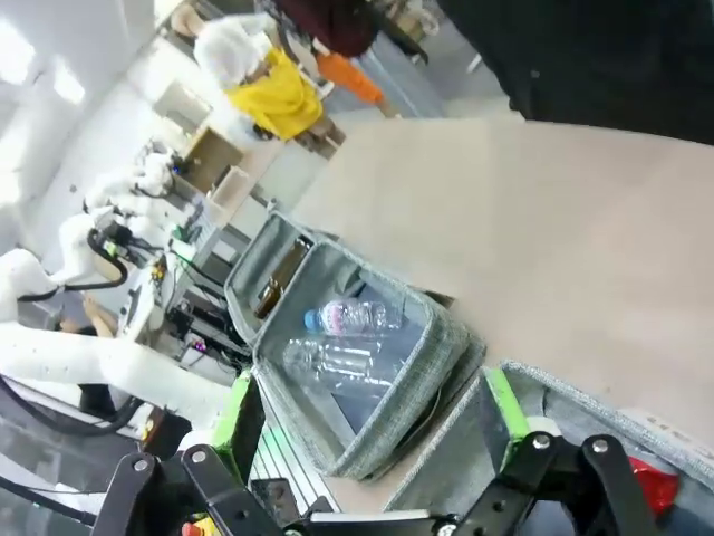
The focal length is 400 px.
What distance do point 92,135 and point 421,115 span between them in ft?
13.448

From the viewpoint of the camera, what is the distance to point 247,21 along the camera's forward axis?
2.018 metres

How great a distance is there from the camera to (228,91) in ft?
6.932

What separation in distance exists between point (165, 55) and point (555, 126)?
5.323 meters

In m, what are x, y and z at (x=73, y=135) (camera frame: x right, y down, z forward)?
(-3.448, -1.727, 3.840)

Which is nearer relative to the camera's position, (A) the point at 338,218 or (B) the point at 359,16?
(A) the point at 338,218

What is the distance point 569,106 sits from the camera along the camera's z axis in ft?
1.679

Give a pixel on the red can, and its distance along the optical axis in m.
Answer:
[653, 487], 0.202 m

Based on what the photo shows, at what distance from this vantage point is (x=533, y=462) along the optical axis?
0.285 ft

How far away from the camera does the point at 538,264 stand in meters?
0.430

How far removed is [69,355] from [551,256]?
94.9cm

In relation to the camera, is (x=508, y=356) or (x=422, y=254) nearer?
(x=508, y=356)

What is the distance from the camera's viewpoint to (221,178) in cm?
220.3

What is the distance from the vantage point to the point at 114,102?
4.030 m

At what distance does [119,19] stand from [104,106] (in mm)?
1330

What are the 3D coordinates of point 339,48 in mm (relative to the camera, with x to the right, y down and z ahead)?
(-90, -1166, 1832)

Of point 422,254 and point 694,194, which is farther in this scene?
point 422,254

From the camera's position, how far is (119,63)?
369.9 cm
